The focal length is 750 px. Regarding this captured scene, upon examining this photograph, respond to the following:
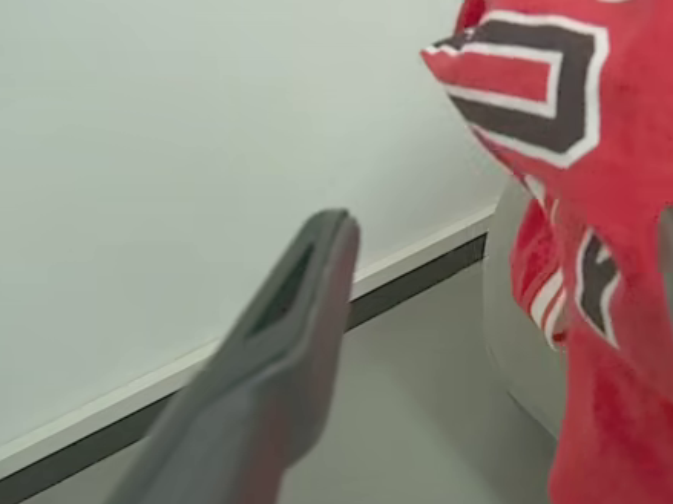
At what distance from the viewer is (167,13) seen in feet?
1.917

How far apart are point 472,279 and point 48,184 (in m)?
0.487

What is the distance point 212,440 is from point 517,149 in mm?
76

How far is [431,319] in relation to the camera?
86.8cm

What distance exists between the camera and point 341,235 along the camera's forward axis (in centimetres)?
10.6

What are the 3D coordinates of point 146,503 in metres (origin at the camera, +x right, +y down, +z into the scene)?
(-0.016, 0.021, 0.071)

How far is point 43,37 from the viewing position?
55.7 centimetres

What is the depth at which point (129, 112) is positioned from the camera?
2.023 ft

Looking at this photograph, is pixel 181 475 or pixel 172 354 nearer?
pixel 181 475

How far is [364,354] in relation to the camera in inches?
33.19

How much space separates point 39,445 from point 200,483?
0.722 metres

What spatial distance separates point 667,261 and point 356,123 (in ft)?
2.114

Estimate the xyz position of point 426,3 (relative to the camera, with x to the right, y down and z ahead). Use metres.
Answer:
(0.083, -0.235, 0.684)

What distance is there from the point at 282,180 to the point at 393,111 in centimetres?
12.7

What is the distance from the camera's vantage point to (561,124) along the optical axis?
122 mm

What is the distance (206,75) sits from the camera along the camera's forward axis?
62.7cm

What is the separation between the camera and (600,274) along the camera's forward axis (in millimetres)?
125

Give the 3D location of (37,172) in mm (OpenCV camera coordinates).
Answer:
(-222, -63, 610)

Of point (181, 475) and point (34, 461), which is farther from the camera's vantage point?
point (34, 461)

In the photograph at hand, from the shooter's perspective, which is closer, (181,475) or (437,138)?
(181,475)

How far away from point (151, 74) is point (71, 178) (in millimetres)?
102
